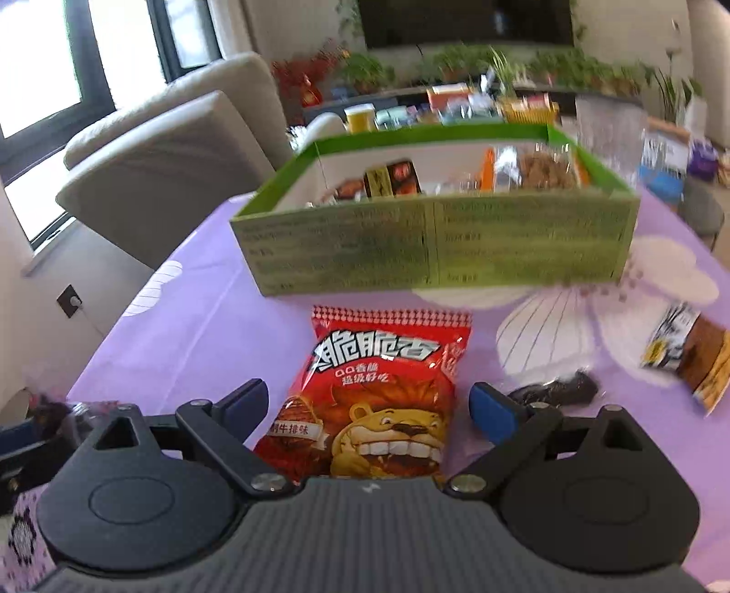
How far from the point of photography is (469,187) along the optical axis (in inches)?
10.69

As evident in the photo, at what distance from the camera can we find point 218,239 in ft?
1.187

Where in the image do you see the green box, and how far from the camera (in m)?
[438,242], 0.205 m

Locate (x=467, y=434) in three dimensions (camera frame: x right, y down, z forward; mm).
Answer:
(46, 60, 145)

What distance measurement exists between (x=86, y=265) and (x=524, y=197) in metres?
1.323

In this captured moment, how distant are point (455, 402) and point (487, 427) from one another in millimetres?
46

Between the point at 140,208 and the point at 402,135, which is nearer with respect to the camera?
the point at 402,135

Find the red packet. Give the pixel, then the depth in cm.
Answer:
(379,388), 14.5 cm

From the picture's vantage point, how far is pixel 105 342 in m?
0.255

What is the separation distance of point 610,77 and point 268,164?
2.670 meters

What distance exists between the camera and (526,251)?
7.78 inches

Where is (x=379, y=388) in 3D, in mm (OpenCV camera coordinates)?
(5, 37, 145)

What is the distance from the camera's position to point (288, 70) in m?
2.004

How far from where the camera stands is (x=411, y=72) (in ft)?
6.698

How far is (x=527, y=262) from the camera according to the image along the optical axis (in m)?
0.203

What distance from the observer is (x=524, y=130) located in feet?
1.038

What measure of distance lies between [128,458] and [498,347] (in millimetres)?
179

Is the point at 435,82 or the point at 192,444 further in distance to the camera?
the point at 435,82

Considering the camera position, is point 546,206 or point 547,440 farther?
point 546,206
